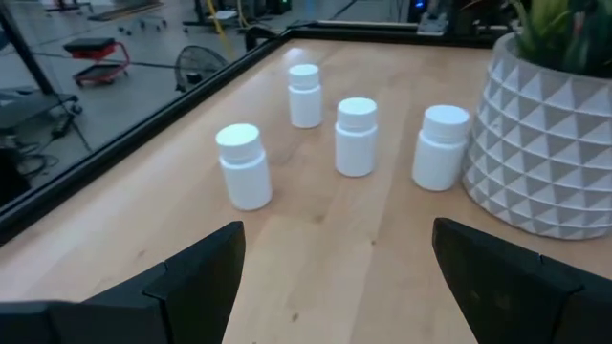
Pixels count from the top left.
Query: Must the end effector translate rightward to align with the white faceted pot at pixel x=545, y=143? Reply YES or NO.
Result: YES.
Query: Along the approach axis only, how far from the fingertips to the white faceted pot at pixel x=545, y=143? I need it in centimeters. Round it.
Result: 10 centimeters.
